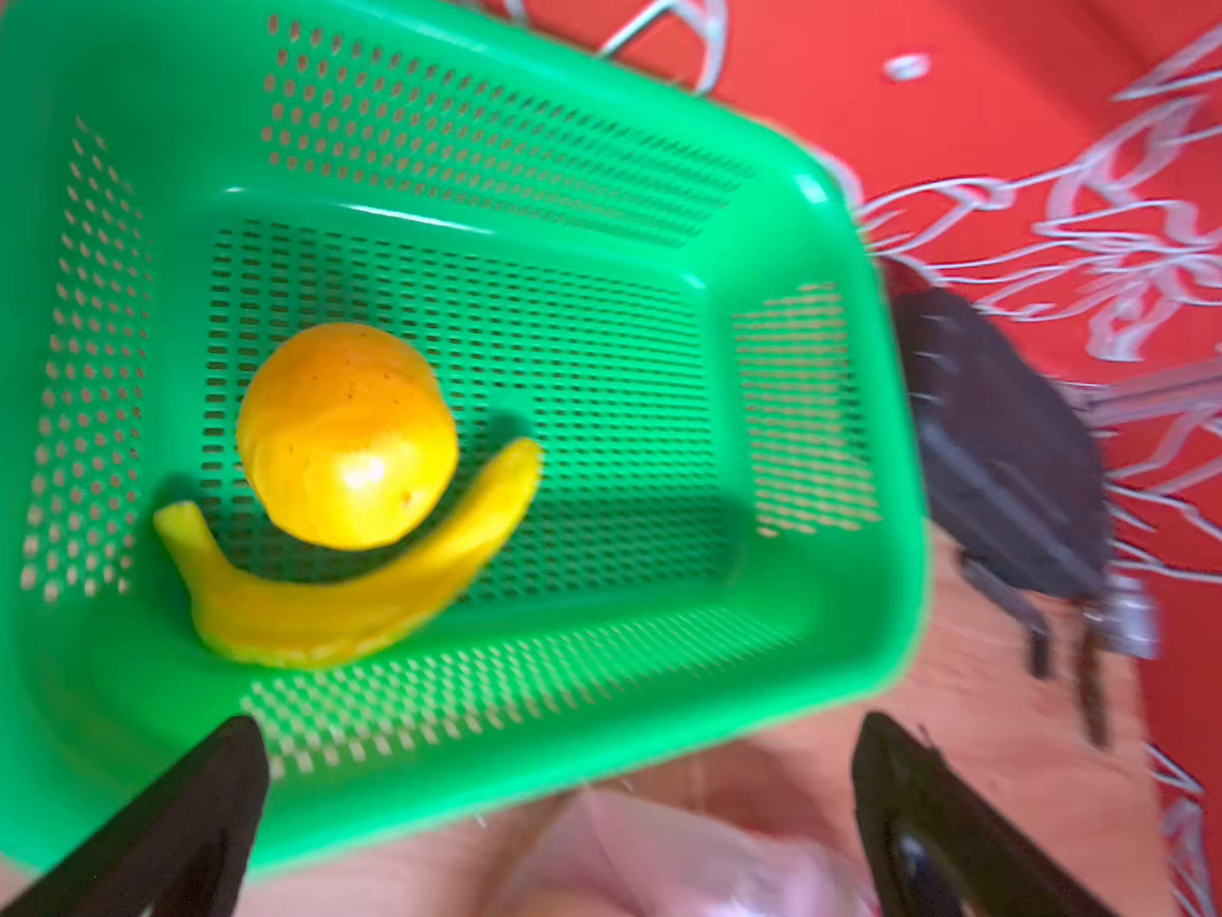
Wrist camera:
If I pad the canvas so the green basket at pixel (274, 146) ends up centred, which side needs the extra padding, left or right?
1: right
2: left
-> 2
For the slowest grab of the orange fruit at pixel (344, 423), should the gripper parked at the left or right edge of the picture be used?
1: right
2: left
-> 1
Is the horizontal gap from the green basket at pixel (274, 146) to the right edge bigger than half the image width?
1: no
2: yes
-> 2
Splitting the image down the middle, would the right piece hold less or more of the yellow fruit at pixel (280, 624) than the left piece?
1: more
2: less
-> 2
Does the green basket at pixel (274, 146) need a smaller clear spot on the shelf than the orange fruit at pixel (344, 423) before the robot sets it down?
1: yes
2: no
-> 2
